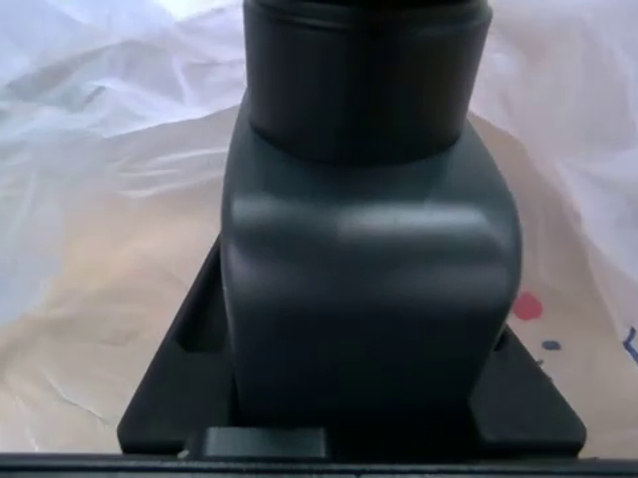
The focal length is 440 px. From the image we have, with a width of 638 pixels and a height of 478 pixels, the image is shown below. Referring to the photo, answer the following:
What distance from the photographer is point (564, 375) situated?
19.3cm

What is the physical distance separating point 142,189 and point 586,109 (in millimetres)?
185

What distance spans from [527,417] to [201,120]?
146 mm

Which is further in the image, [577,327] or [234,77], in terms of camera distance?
[577,327]

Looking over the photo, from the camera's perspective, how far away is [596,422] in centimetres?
17.7

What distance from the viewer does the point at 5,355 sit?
0.172 m

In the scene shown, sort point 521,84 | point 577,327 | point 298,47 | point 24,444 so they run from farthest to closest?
point 577,327 → point 24,444 → point 521,84 → point 298,47

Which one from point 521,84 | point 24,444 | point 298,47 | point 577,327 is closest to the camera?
point 298,47

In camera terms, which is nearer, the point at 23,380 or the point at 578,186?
the point at 578,186

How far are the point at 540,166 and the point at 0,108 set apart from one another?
0.574 ft

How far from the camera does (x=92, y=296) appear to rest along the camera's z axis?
20.5 cm

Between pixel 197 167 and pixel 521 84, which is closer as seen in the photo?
pixel 521 84

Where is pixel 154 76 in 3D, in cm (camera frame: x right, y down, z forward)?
(-5.6, -5.5, 14.4)

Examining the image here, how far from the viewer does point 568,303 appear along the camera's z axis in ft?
0.657

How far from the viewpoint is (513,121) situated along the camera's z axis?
0.145 metres

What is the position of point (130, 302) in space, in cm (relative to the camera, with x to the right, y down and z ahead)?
(-9.4, 3.2, 21.2)

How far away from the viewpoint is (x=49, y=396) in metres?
0.170

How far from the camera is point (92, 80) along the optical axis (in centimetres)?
13.7

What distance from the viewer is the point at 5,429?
0.160 meters

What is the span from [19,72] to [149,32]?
0.130 ft

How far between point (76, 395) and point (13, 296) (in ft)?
0.156

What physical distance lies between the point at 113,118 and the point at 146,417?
4.89 inches

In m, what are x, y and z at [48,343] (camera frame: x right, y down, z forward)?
(-0.120, 0.046, 0.185)
